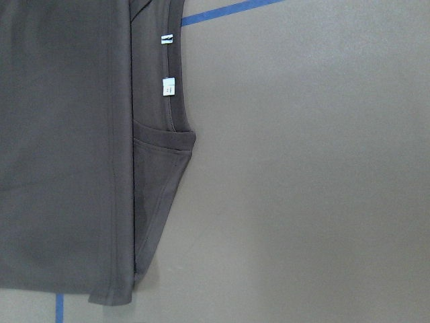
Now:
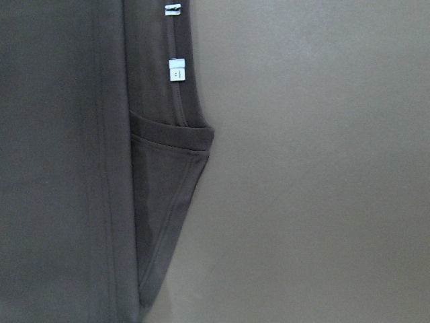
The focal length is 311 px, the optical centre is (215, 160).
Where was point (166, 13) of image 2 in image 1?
[162, 42]
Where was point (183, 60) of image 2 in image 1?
[173, 78]
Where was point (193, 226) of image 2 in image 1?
[178, 211]
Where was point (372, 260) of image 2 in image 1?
[320, 241]
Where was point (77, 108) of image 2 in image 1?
[94, 119]
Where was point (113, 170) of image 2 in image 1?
[118, 166]
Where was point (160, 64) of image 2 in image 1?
[157, 82]
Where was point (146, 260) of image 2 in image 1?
[141, 237]
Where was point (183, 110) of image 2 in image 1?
[172, 118]
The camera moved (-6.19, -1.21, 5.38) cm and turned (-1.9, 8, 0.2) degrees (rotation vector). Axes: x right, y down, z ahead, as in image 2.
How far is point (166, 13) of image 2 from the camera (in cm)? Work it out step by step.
In image 1: (162, 42)
Lens distortion: small
With the camera's turn undone = (162, 42) rotated by (1.9, -8, -0.2) degrees = (114, 26)
Parallax in x = 114 − 166 = -52 px
Pixels from centre = 114 − 215 = -101 px
Depth = (focal length × move right − pixels from centre × move ahead) ÷ parallax = (311 × (-6.19) − (-101) × 5.38) ÷ (-52) = (-1925.09 − (-543.38)) ÷ (-52) = -1381.71 ÷ (-52) = 26.6 cm
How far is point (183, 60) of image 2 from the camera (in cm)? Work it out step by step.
In image 1: (173, 78)
Lens distortion: small
With the camera's turn undone = (173, 78) rotated by (1.9, -8, -0.2) degrees = (127, 64)
Parallax in x = 127 − 183 = -56 px
Pixels from centre = 127 − 215 = -88 px
Depth = (focal length × move right − pixels from centre × move ahead) ÷ parallax = (311 × (-6.19) − (-88) × 5.38) ÷ (-56) = (-1925.09 − (-473.44)) ÷ (-56) = -1451.65 ÷ (-56) = 25.9 cm
